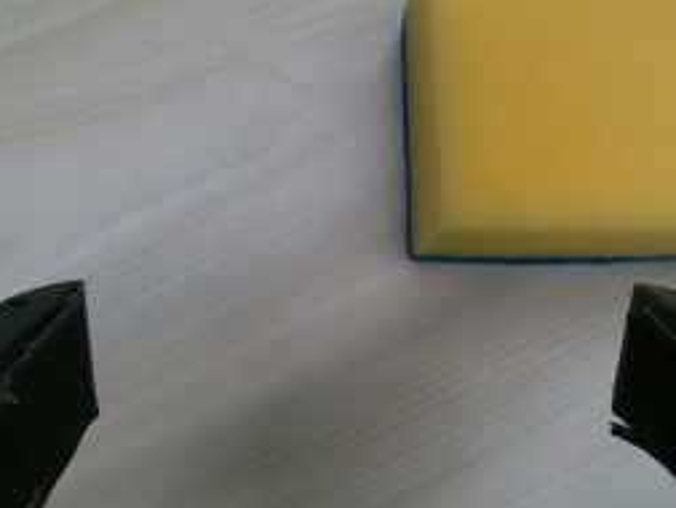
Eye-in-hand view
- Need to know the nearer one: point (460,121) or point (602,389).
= point (460,121)
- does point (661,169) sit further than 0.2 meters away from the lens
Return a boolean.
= False
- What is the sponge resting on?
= The sponge is on a light wood-grain surface.
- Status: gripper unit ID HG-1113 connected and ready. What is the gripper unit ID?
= The gripper unit ID is HG-1113.
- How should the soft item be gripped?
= Gently, by its opposite sides.
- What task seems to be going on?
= Reaching to pick up a sponge.
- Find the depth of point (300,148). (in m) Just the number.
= 0.151
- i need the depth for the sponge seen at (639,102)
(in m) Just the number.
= 0.121
